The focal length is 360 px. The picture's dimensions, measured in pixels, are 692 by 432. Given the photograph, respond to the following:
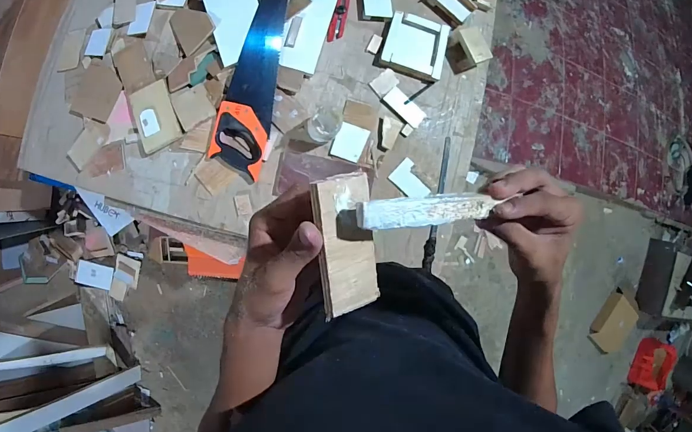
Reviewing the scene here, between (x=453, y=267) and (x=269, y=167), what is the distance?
110.4 cm

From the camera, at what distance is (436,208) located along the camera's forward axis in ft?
0.814

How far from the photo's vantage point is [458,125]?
80.0 centimetres

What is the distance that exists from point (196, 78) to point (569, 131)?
63.99 inches

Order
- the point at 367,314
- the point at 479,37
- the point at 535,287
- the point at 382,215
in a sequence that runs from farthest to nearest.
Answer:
the point at 479,37, the point at 367,314, the point at 535,287, the point at 382,215

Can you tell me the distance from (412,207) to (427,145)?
1.911 ft

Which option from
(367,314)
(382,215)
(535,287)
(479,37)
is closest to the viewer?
(382,215)

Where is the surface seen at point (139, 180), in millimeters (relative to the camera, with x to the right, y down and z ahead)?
(-460, -81, 716)

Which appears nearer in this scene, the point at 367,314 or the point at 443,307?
the point at 367,314

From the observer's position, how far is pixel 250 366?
0.317m

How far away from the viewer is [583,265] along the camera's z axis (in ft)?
5.490

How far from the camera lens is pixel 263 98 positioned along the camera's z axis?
709mm

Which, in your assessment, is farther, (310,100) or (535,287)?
(310,100)

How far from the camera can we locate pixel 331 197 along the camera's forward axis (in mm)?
245

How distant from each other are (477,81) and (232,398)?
2.655ft

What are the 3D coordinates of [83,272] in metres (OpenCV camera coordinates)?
(-1.177, 0.257, 1.306)

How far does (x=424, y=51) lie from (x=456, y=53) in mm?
93

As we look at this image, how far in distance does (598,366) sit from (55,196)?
3174 mm

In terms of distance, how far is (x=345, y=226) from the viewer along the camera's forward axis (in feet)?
0.827

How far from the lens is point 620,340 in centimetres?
168.1

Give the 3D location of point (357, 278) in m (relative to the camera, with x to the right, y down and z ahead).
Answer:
(0.009, 0.045, 0.262)

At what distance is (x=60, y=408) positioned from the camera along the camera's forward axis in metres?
1.016

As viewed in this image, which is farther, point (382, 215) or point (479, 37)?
point (479, 37)
